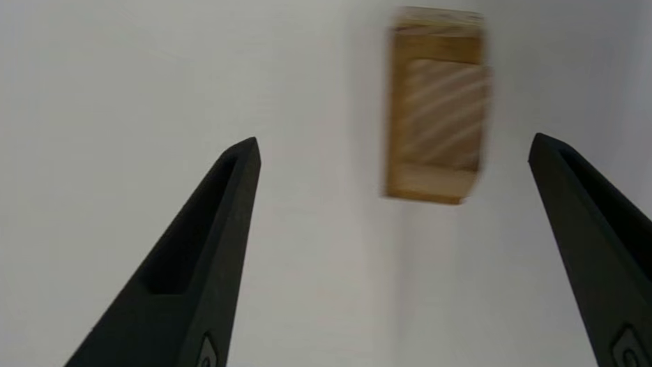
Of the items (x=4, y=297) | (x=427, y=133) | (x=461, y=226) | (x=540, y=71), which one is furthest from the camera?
(x=4, y=297)

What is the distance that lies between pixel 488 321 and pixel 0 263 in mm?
311

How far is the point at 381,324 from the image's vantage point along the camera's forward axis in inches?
10.09

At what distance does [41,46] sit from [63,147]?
5.4cm

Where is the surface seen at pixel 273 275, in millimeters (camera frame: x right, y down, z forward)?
(-29, 51, 258)

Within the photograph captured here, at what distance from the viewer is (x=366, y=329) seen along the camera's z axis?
0.261 m

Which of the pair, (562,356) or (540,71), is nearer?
(540,71)

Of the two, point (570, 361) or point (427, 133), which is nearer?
point (427, 133)

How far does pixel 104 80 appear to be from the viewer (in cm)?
22.1

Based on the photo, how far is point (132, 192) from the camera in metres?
0.253

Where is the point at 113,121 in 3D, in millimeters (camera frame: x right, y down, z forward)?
(-105, -31, 232)

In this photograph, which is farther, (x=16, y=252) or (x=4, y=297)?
(x=4, y=297)

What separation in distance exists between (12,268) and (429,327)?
0.273m

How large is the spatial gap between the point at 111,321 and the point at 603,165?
184 mm

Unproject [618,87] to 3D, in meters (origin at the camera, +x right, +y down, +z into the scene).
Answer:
(0.112, -0.037, 0.161)

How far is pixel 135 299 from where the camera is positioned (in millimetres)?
78

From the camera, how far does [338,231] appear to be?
23.1cm

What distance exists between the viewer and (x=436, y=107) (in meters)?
0.137

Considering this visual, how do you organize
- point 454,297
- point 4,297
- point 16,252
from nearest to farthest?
point 454,297, point 16,252, point 4,297

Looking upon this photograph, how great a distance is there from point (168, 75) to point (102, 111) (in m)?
0.045

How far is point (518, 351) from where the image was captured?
0.789 ft

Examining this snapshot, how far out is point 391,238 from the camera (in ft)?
0.735

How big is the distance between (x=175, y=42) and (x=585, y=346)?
0.252m
